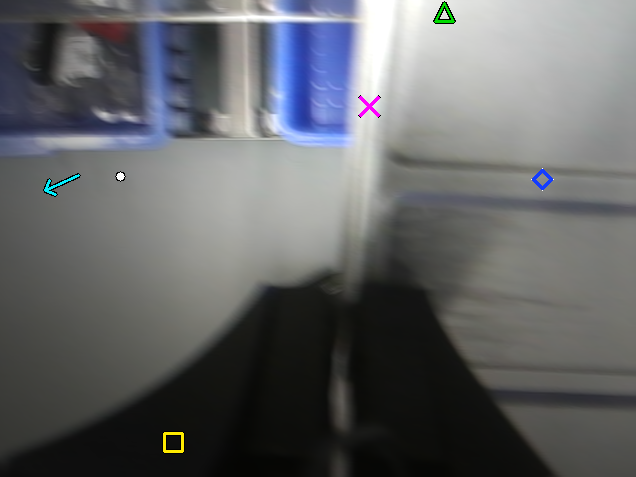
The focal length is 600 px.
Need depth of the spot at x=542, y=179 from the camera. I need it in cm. 11.8 cm
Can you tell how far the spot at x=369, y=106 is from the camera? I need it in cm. 11.3 cm
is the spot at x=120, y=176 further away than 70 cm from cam yep
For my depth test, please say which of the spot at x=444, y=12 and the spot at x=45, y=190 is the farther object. the spot at x=45, y=190
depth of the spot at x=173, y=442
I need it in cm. 6.4 cm
